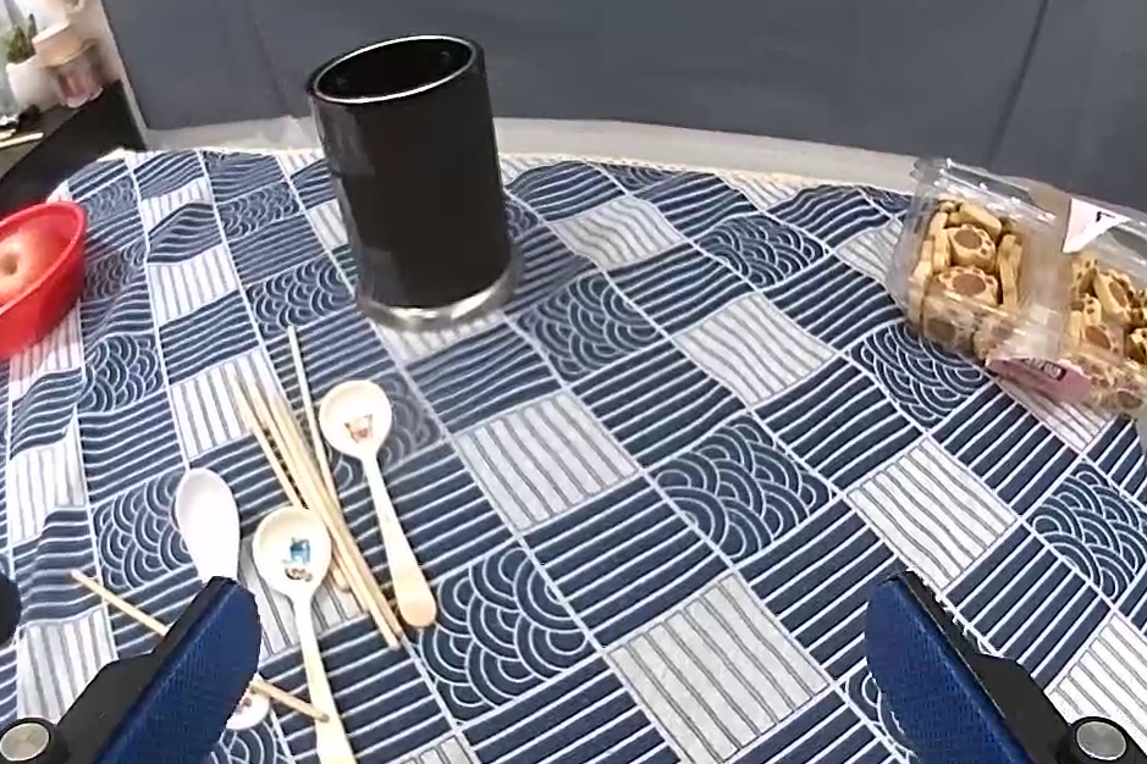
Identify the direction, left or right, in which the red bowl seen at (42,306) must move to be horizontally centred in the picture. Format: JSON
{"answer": "right"}

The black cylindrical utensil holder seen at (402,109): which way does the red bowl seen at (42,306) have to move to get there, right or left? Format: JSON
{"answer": "right"}

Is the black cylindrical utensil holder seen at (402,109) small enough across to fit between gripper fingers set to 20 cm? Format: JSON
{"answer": true}

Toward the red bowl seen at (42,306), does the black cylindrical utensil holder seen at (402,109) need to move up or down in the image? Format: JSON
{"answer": "down"}

